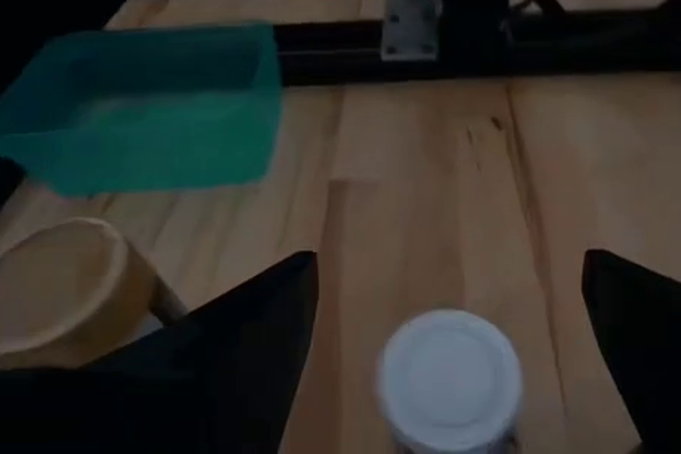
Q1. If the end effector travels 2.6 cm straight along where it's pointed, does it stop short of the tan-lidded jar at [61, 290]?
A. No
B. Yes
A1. B. Yes

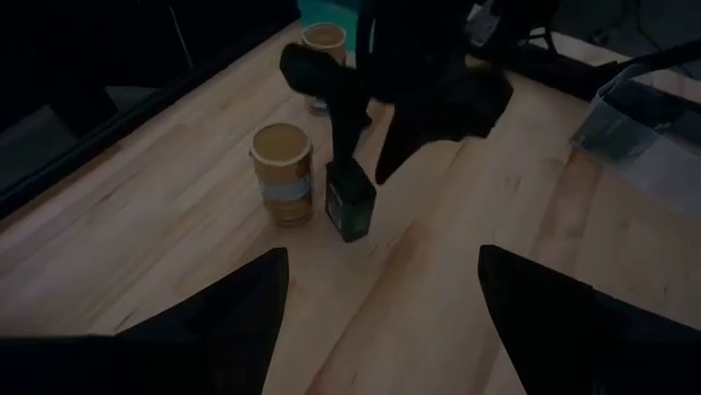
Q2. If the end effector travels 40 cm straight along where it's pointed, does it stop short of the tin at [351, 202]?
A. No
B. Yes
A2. A. No

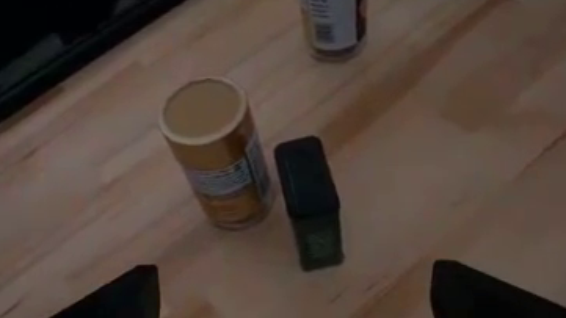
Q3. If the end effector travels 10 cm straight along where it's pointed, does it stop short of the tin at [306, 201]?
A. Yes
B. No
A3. A. Yes

